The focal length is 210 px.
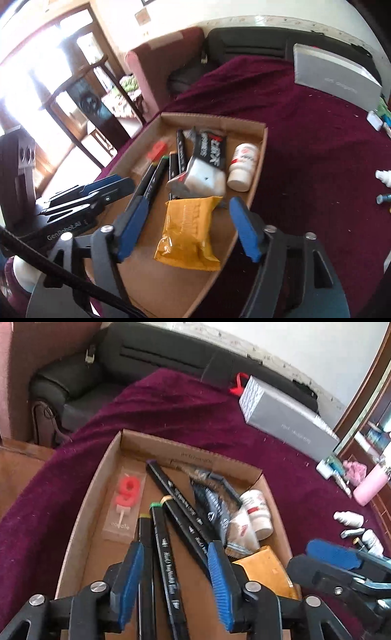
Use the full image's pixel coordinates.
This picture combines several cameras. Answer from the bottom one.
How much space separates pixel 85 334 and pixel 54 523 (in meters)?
1.557

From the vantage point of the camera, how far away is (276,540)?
0.730ft

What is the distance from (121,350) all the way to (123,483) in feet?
4.636

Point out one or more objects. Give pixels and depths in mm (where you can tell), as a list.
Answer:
- shallow cardboard box (91, 509): 156 mm
- maroon cloth (36, 537): 131 mm
- pink bottle (372, 482)
- black sofa (139, 355): 1229 mm
- grey carton (288, 417): 485 mm

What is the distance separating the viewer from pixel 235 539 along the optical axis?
182 mm

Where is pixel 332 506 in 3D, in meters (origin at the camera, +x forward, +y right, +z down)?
(0.413, 0.324, 0.053)

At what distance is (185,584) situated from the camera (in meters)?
0.165

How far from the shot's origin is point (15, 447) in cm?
48.9

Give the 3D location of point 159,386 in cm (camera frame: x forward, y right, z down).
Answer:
(45.6, -8.1, -22.5)

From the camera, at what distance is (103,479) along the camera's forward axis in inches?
7.19

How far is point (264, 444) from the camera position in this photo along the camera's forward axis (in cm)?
46.0

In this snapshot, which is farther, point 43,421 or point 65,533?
point 43,421

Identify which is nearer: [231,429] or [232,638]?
[232,638]

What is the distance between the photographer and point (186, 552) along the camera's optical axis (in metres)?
0.188

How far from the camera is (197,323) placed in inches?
50.80

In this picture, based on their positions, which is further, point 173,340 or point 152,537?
point 173,340

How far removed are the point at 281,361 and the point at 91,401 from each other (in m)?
1.469

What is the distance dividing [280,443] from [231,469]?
1.005ft
